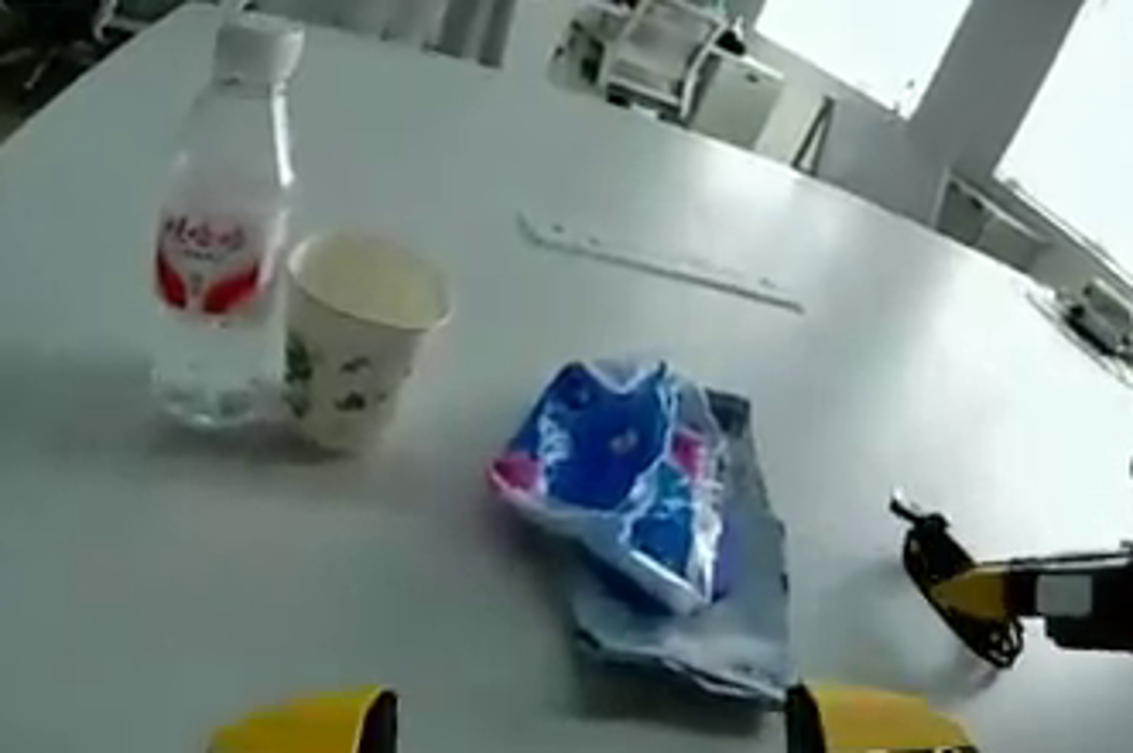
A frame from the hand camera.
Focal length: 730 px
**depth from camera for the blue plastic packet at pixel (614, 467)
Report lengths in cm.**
The blue plastic packet at pixel (614, 467) is at a depth of 33.8 centimetres.

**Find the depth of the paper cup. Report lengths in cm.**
The distance from the camera to the paper cup is 27.3 centimetres.

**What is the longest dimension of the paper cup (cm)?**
The length of the paper cup is about 9.5 centimetres.

